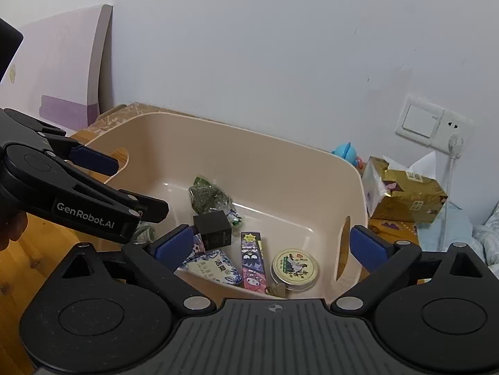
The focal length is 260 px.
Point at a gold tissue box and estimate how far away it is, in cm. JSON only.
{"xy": [405, 197], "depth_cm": 36.4}
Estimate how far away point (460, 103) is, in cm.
42.5
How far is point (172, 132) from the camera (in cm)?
33.8
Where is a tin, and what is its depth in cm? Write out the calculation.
Position in the image: (295, 267)
Endpoints: (271, 262), (318, 278)
Size in pixels = √((318 - 271)² + (278 - 262)²) = 50 px
Real size ≈ 5.4 cm
Distance = focal length · real size / size in pixels = 260 · 5.4 / 50 = 28.1 cm
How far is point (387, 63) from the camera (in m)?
0.440
